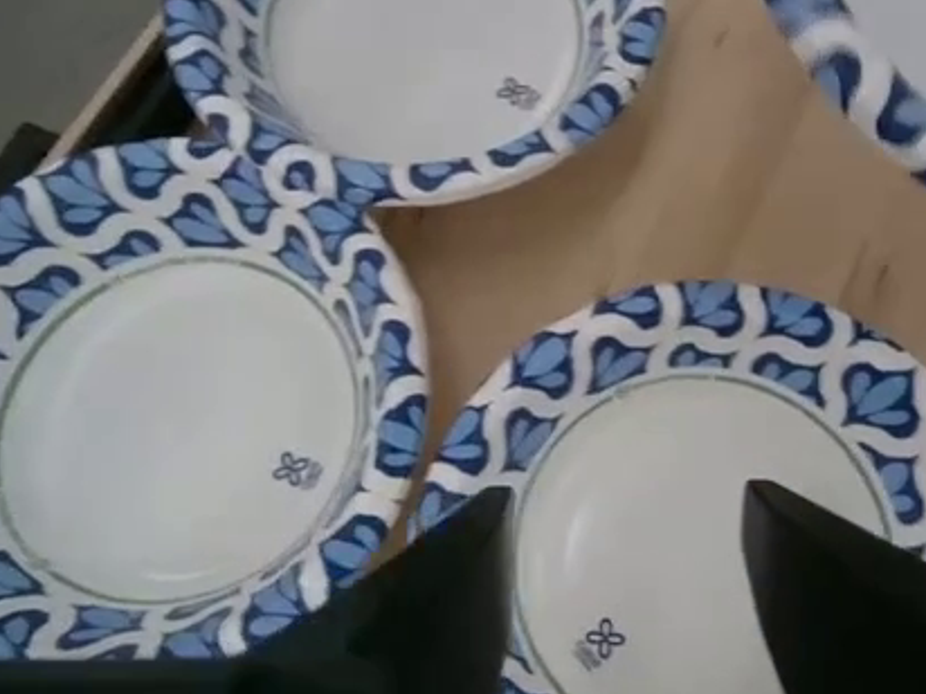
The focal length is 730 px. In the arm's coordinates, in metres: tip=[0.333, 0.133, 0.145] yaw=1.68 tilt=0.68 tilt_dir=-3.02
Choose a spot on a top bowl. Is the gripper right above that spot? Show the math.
Top bowl: at (403, 88)
Spot straight below the gripper: (594, 586)
Error right in the picture: about -0.077 m
Error up in the picture: about 0.202 m
Picture right, in the arm's axes = (cos(yaw), sin(yaw)) = (cos(1.68), sin(1.68)) = (-0.109, 0.994)
Picture up, in the arm's axes = (-sin(yaw), cos(yaw)) = (-0.994, -0.109)
Move = error right * picture right + error up * picture up = -0.077 * (-0.109, 0.994) + 0.202 * (-0.994, -0.109) = (-0.192, -0.099) m
Target = tip + move = (0.333, 0.133) + (-0.192, -0.099) = (0.141, 0.034) m
Distance to move = sqrt((-0.192)^2 + (-0.099)^2) = 0.216 m
Lined up (within 0.02 m)? 0.216 >= 0.02, so no
